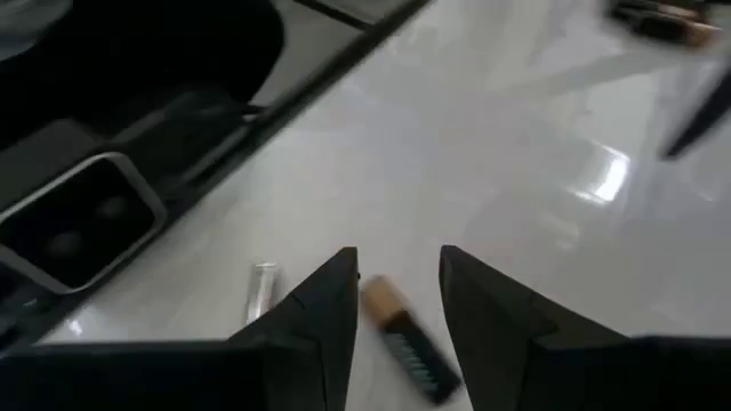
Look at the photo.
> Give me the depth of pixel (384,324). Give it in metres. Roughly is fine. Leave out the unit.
0.13
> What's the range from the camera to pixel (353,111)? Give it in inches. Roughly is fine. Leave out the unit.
8
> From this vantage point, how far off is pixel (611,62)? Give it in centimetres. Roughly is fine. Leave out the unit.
25
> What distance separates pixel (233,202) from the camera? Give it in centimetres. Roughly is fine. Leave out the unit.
17
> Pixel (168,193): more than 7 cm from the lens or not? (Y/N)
Y
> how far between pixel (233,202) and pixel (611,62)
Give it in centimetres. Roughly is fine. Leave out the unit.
26
